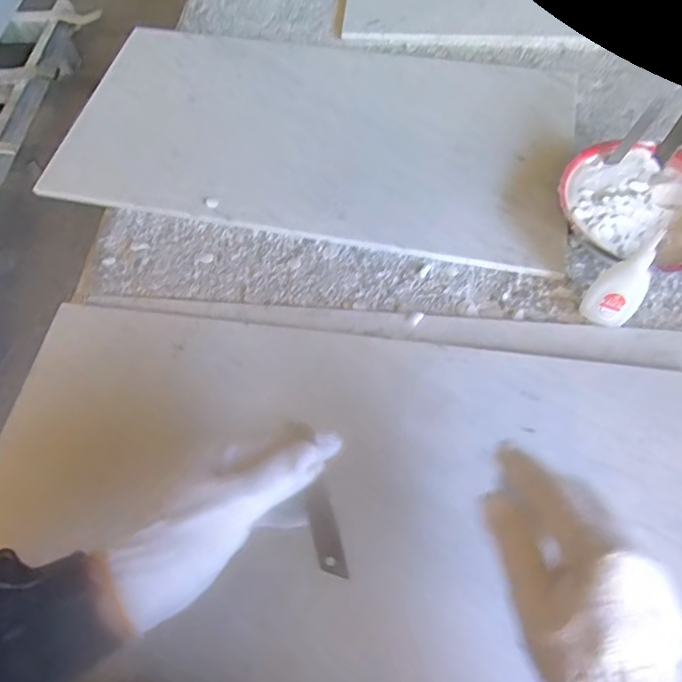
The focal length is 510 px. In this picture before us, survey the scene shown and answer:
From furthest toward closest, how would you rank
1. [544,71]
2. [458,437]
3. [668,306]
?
[544,71] → [668,306] → [458,437]

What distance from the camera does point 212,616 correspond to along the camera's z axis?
1.270 ft

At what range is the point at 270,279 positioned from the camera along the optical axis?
54.0cm

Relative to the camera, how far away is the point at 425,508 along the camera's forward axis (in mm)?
428

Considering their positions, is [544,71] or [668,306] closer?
[668,306]

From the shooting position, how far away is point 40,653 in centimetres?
25.0

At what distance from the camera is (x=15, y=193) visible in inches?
60.65

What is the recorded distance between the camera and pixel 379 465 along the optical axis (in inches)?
17.07

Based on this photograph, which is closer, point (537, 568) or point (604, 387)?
point (537, 568)

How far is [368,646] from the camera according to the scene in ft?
1.304

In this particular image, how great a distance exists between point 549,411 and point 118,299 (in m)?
0.435

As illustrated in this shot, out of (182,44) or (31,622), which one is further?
(182,44)

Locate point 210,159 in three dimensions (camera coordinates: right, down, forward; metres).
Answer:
(-0.155, -0.215, 0.602)

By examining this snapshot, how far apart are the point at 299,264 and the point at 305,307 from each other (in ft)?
0.186

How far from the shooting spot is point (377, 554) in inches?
16.48

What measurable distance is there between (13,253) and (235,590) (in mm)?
1545

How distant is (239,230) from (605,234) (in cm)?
37.9

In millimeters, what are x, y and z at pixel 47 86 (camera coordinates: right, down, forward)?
(-967, -838, 1674)

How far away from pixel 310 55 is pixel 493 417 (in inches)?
21.35

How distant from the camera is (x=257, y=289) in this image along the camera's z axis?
53.6 cm

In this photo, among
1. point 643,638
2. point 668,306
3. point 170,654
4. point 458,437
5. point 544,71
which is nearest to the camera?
point 643,638

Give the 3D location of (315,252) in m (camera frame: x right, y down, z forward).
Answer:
(-0.027, -0.096, 0.551)

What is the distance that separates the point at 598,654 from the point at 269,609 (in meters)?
0.249
